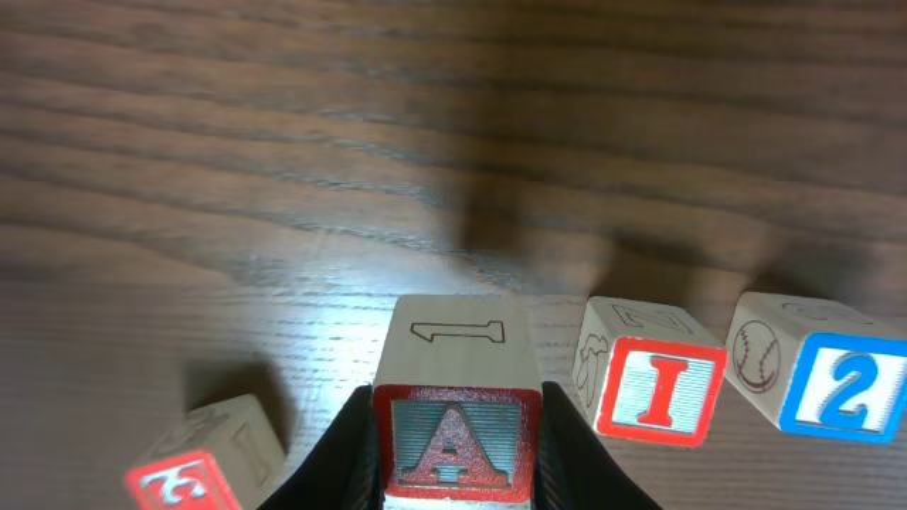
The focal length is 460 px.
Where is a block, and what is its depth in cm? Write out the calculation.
Location: (649, 361)
Edge pixels: (574, 360), (721, 384)
Apparent size = √((721 − 574)² + (384 − 360)²) = 149 px
True size ≈ 4.1 cm
Distance from the camera = focal length × true size ÷ apparent size = 460 × 4.1 ÷ 149 = 12.7 cm
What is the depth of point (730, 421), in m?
0.153
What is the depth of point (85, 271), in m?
0.153
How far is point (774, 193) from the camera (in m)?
0.134
